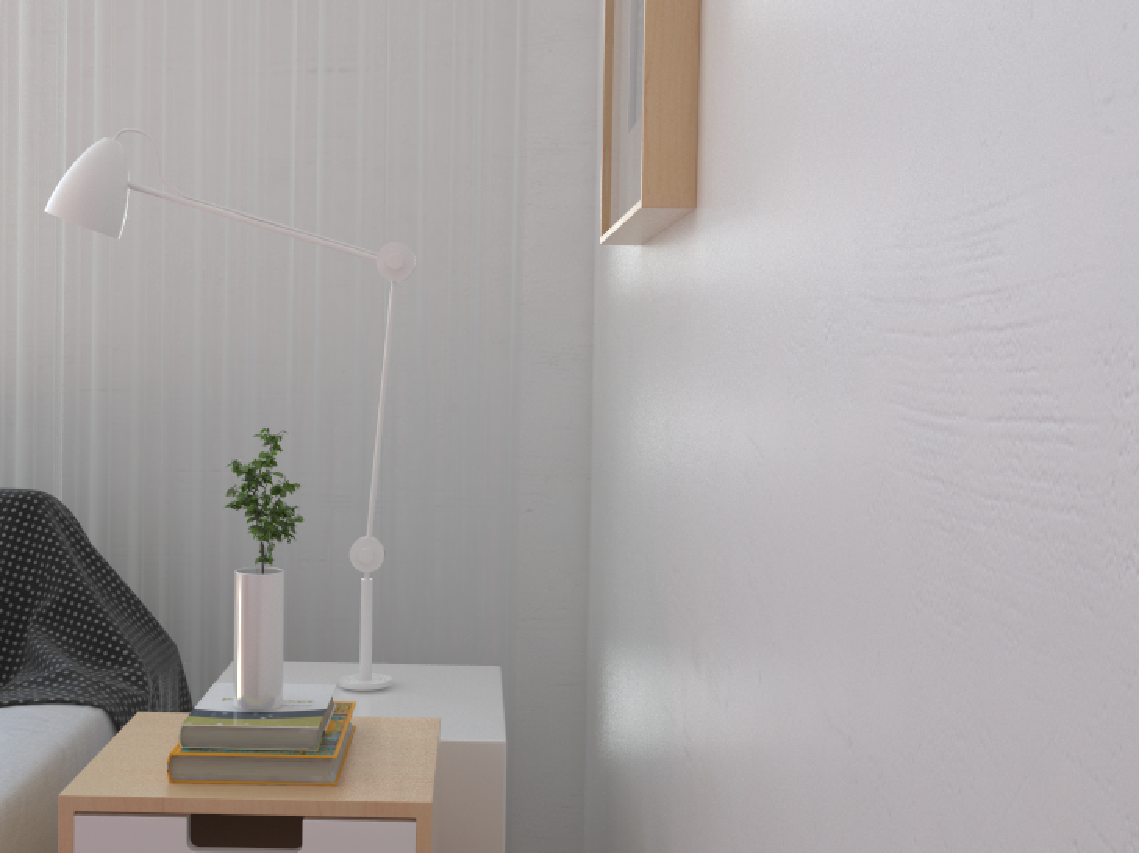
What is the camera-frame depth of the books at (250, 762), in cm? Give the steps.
Edges: (174, 747), (347, 746)
Physical size across the view: about 18.0 cm
Size in the image = sqrt((347 - 174)^2 + (747 - 746)^2) = 173 px
Focal length: about 1390 px
Distance from the camera = focal length * physical size / size in the image = 1390 * 18.0 / 173 = 144.6 cm
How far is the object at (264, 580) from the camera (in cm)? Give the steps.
Edges: (259, 431), (274, 705)
Physical size across the view: about 28.1 cm
Size in the image = sqrt((274 - 259)^2 + (705 - 431)^2) = 274 px
Distance from the camera = focal length * physical size / size in the image = 1390 * 28.1 / 274 = 142.6 cm
